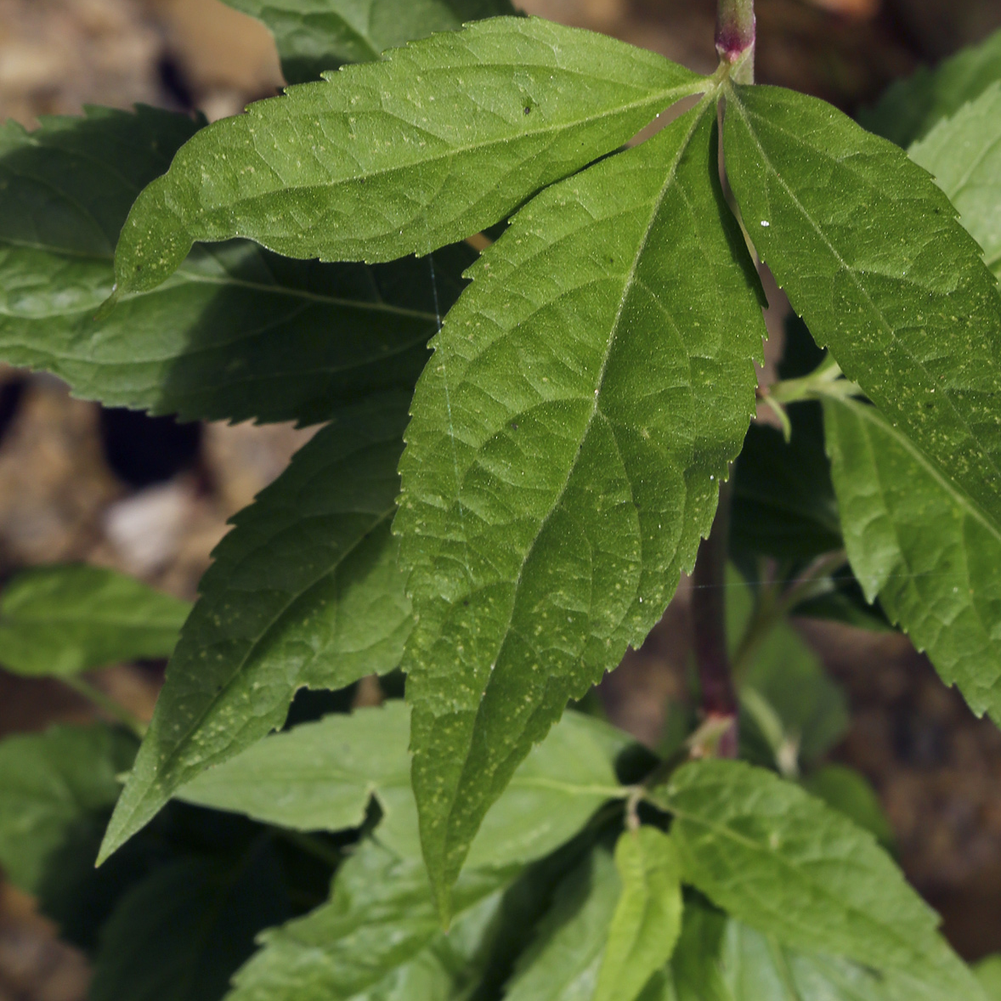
The camera depth at the small green leaflet at column 568, row 460 is 0.173 m.
The longest visible dimension of the small green leaflet at column 568, row 460 is 0.090 m.
The small green leaflet at column 568, row 460 is approximately 0.035 m in width.
